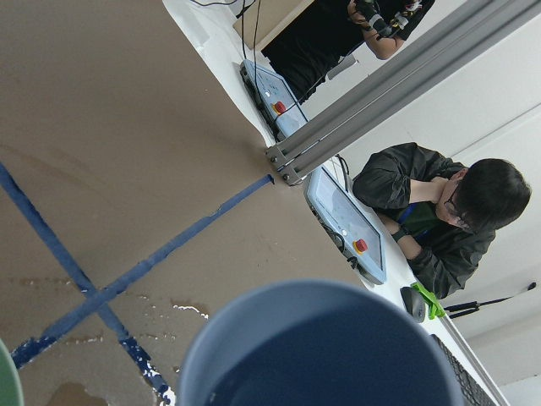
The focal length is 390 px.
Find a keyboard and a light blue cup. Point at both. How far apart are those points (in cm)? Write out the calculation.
Keyboard: pixel (474, 393), depth ≈ 102.2 cm
Light blue cup: pixel (293, 342), depth ≈ 17.8 cm
Offset across the image ≈ 68.3 cm
Depth offset = 102.2 - 17.8 = 84.4 cm
Straight-line distance = √(offset across the image² + depth offset²) = √(68.3² + 84.4²) = 108.6 cm
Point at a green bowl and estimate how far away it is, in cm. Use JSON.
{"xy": [10, 384], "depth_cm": 16.5}
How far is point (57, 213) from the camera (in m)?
0.277
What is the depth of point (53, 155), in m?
0.300
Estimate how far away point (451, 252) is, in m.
1.276
